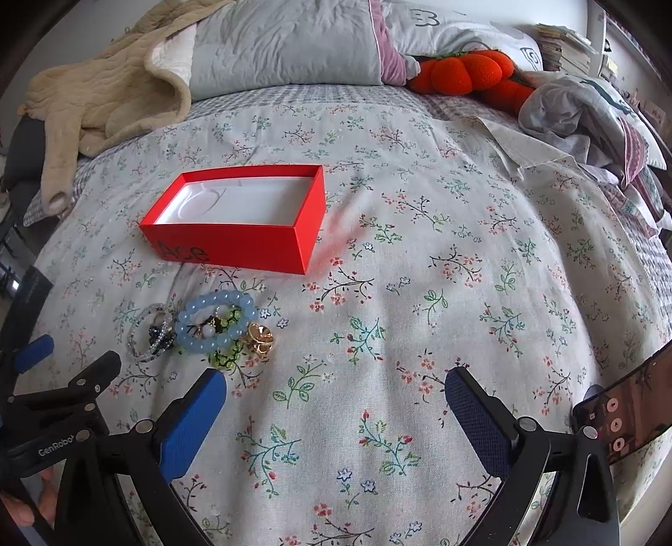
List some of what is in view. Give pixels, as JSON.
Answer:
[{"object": "phone", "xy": [623, 412]}, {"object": "orange plush toy", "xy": [466, 73]}, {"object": "clear beaded coil bracelet", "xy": [142, 335]}, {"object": "pale blue bead bracelet", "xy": [186, 331]}, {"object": "gold ring", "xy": [259, 335]}]

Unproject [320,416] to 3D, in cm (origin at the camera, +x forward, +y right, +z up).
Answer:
(15.3, -1.0, -9.4)

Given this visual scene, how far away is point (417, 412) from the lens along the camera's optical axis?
155 millimetres

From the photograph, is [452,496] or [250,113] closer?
[452,496]

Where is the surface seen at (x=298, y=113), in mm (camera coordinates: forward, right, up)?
(422, -70, 302)

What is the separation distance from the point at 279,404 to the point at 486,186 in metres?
0.359

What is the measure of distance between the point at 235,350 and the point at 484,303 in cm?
21.5

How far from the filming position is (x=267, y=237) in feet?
0.644

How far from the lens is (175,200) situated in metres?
0.250

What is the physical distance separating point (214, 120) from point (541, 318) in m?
0.611

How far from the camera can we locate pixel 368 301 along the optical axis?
0.213 m

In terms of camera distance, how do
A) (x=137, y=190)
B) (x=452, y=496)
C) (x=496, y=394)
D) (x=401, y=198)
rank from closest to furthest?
(x=452, y=496) → (x=496, y=394) → (x=401, y=198) → (x=137, y=190)

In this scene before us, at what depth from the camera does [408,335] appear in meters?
0.195

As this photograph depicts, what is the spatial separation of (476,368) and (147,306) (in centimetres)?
31.0

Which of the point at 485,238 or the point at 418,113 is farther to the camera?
the point at 418,113

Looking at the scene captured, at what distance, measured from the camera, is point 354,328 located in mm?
198

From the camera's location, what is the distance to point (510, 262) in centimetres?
22.9

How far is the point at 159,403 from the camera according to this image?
15.9 centimetres
